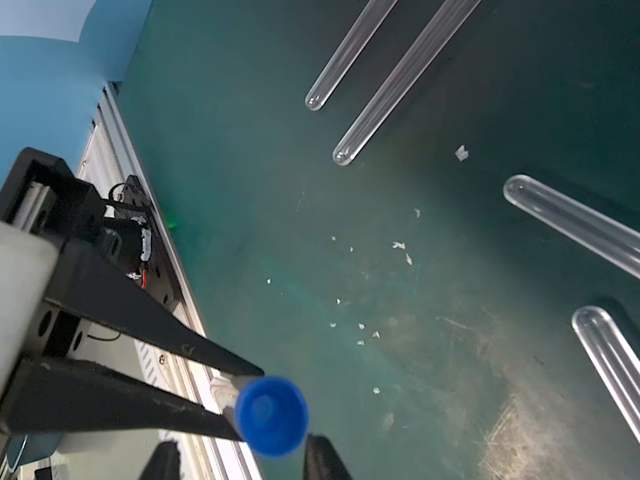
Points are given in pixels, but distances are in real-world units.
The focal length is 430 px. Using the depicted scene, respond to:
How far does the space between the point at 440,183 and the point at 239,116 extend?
0.691ft

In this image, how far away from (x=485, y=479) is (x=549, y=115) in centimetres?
16.9

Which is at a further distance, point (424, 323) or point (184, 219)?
point (184, 219)

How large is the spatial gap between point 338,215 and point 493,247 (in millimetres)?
102

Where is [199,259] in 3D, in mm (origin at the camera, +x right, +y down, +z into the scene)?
(-124, 18, 422)

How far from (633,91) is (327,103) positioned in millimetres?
174

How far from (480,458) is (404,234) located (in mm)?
115

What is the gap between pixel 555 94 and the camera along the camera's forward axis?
23.2 cm

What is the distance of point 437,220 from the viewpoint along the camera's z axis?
26.4 cm

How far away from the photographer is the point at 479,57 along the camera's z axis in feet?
0.840

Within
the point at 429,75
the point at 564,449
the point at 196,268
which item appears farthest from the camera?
the point at 196,268

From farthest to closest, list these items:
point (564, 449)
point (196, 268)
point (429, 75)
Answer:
point (196, 268)
point (429, 75)
point (564, 449)

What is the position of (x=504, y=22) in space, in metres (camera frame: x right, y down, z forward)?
(0.094, -0.108, 0.250)

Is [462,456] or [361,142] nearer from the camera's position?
[462,456]

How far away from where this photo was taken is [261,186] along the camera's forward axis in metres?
0.368

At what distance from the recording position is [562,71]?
0.755 ft

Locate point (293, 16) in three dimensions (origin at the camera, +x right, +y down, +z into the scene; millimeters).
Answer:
(-24, -176, 359)

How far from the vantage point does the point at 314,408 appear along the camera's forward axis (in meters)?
0.311

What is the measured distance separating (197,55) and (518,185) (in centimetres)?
36.2

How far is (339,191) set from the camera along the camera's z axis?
1.026 ft

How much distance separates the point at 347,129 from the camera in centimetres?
31.2

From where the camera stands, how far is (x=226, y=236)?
395 mm
